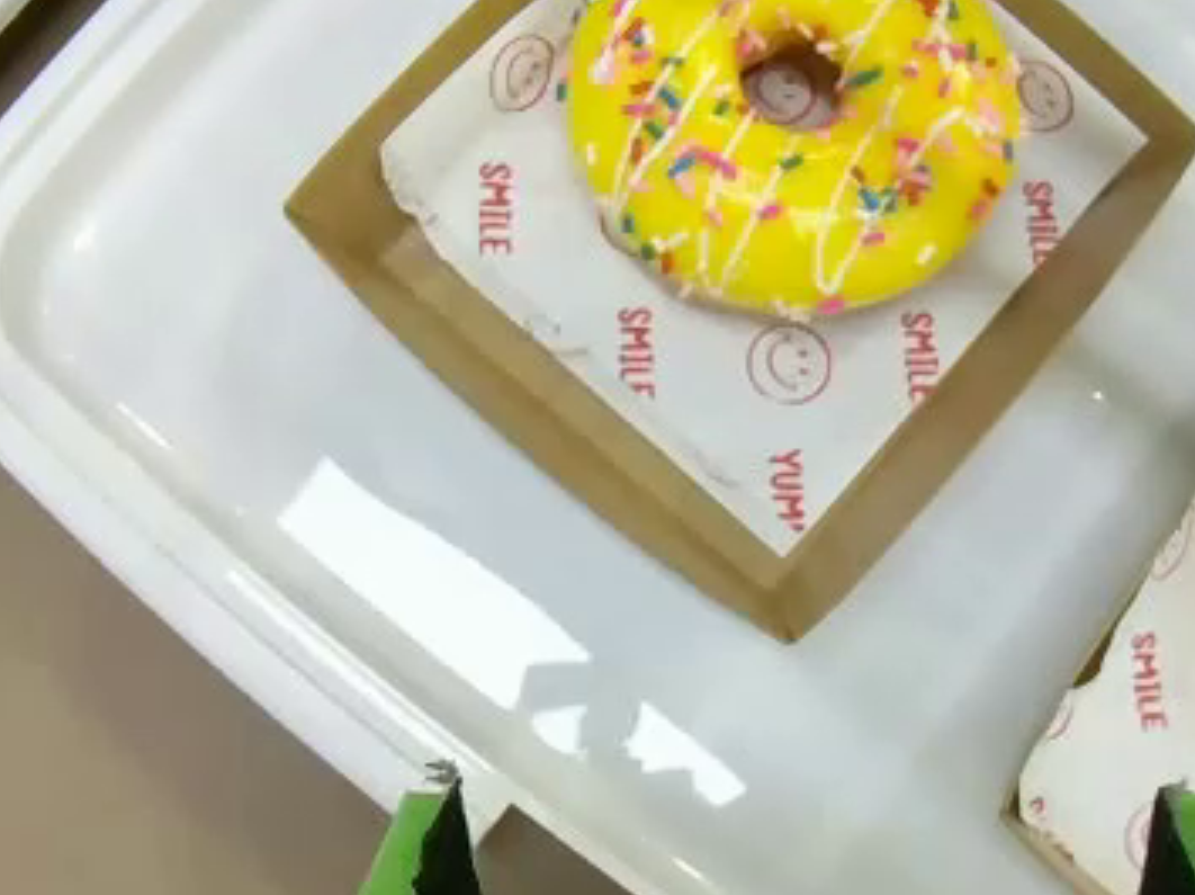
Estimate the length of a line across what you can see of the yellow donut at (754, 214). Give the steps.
Real size: about 9.0 cm
Opposite edges: (571, 134), (1012, 71)
Size in pixels = sqrt((1012 - 571)^2 + (134 - 71)^2) = 445 px
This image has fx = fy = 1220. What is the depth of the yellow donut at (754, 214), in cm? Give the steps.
Distance = focal length * real size / size in pixels = 1220 * 9.0 / 445 = 24.7 cm
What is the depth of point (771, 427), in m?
0.249
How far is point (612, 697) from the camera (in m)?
0.238
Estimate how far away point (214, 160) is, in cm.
24.3
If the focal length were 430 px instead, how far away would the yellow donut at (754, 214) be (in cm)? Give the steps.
Distance = focal length * real size / size in pixels = 430 * 9.0 / 445 = 8.7 cm
